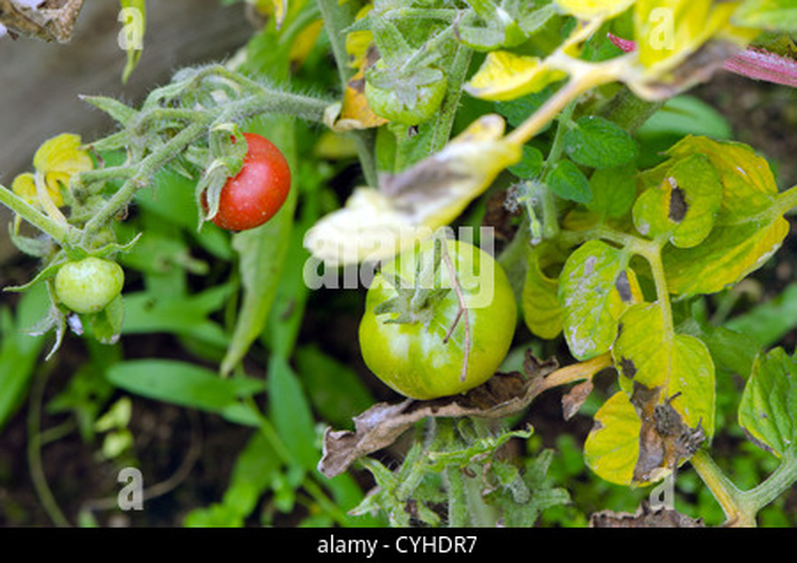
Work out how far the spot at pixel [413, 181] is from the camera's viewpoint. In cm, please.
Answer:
23.2
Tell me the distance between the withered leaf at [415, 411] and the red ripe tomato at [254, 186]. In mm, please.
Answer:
71
